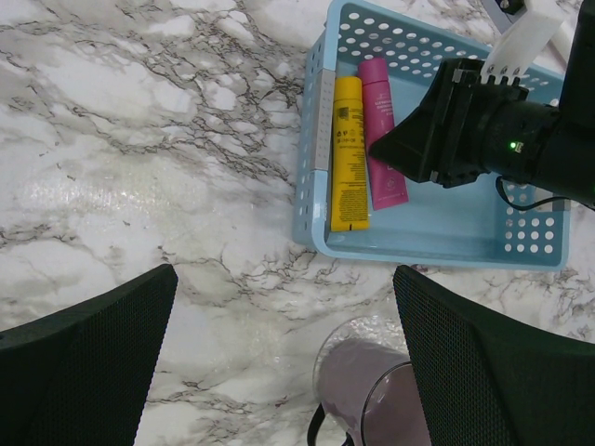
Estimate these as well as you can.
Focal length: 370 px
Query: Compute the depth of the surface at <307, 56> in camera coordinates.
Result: 36.2 cm
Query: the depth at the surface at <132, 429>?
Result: 11.3 cm
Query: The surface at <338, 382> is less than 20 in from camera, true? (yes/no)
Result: Yes
